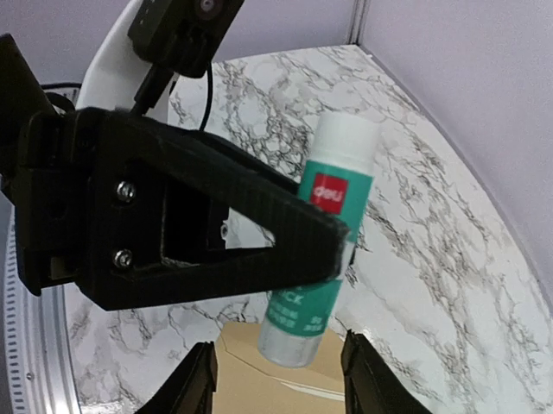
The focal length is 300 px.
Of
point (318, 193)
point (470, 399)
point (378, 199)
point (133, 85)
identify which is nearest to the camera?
point (318, 193)

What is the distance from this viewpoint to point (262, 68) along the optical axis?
1.995 feet

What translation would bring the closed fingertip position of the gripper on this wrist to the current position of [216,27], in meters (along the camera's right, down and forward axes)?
(-0.024, -0.128, 0.017)

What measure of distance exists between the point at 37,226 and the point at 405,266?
1.330 feet

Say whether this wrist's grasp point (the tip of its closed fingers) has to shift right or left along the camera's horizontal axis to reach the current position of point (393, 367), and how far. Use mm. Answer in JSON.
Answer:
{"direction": "right", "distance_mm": 150}

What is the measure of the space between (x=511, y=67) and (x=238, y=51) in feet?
1.96

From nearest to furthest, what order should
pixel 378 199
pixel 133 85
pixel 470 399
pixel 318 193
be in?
pixel 318 193
pixel 133 85
pixel 470 399
pixel 378 199

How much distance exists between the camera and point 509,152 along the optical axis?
0.40 meters

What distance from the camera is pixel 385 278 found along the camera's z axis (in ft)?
1.21

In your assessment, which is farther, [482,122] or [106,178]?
[482,122]

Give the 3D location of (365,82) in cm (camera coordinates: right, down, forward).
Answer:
(21.0, -27.1, 59.7)

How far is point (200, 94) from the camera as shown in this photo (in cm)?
55.6

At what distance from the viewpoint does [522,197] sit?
391 mm

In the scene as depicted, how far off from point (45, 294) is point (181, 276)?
0.41 m

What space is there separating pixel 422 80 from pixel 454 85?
0.318ft

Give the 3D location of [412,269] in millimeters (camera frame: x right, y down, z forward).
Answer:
(197, 89, 374)

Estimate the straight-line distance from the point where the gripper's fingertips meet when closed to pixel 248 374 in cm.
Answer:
25.2

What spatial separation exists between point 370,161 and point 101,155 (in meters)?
0.08

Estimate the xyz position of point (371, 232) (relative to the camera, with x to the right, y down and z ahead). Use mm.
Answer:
(143, 38, 403)

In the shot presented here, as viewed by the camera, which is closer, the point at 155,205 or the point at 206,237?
the point at 155,205

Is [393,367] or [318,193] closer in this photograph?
[318,193]

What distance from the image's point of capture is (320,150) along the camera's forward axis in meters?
0.07

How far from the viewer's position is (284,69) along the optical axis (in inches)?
24.03

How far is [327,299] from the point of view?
0.254 ft

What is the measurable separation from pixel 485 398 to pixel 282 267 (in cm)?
42.7

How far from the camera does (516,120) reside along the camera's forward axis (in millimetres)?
367

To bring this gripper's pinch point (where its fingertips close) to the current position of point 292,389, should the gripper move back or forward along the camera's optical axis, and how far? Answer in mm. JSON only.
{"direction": "forward", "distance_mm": 199}
